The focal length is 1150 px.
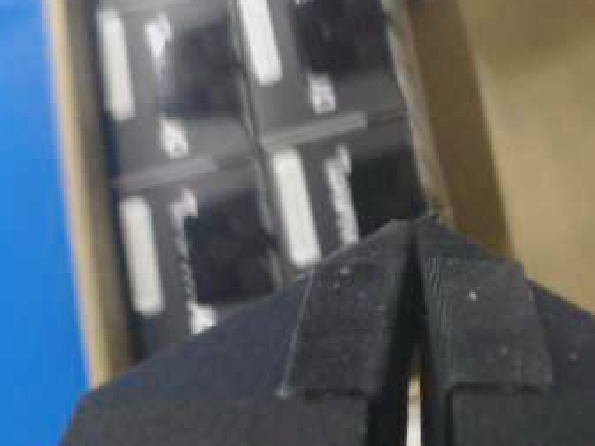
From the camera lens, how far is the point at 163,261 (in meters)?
0.356

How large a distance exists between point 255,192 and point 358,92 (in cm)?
4.4

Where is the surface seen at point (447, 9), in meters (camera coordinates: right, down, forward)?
(0.053, -0.076, 0.407)

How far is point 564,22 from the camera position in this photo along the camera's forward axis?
15.64 inches

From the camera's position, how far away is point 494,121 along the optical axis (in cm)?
39.5

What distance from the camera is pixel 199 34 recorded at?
37.0 centimetres

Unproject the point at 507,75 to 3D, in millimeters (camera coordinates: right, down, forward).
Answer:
(73, -52, 397)

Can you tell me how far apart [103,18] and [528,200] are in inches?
6.02

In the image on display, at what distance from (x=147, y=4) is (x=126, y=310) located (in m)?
0.100

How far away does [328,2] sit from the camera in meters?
0.362

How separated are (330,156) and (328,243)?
27 mm

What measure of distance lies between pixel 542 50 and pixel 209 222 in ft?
0.439

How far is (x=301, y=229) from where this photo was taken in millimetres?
348

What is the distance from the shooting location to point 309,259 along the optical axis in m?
0.345

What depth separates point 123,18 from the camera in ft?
1.238

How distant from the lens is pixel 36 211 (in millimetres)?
425

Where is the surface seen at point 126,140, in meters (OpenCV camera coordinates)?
(-0.054, -0.026, 0.367)

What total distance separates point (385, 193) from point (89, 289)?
9.2 cm
